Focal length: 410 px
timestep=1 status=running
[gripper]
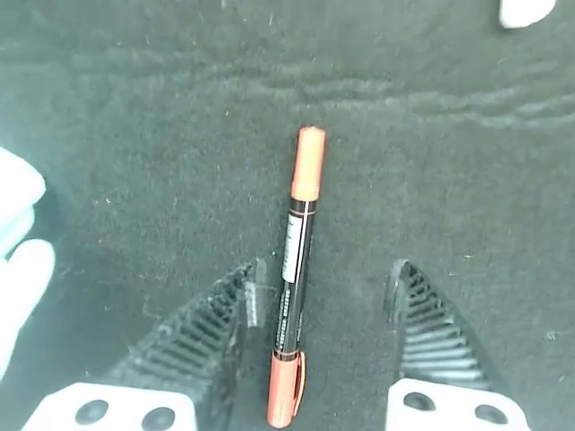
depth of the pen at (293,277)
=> 173 mm.
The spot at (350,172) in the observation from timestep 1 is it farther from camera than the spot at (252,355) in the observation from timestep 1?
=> No.
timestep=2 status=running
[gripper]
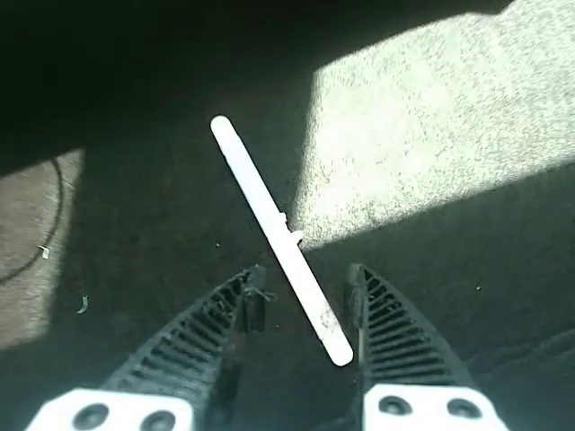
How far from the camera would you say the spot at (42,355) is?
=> 244 mm.
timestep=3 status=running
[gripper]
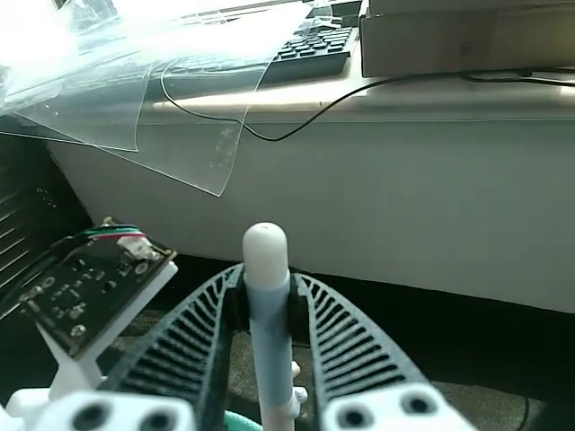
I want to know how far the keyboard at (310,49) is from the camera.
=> 392 mm.
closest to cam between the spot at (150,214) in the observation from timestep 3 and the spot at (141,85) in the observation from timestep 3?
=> The spot at (141,85) in the observation from timestep 3.
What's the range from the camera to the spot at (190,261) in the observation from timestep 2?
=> 245 mm.
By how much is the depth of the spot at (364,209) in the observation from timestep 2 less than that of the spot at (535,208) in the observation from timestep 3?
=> 140 mm.
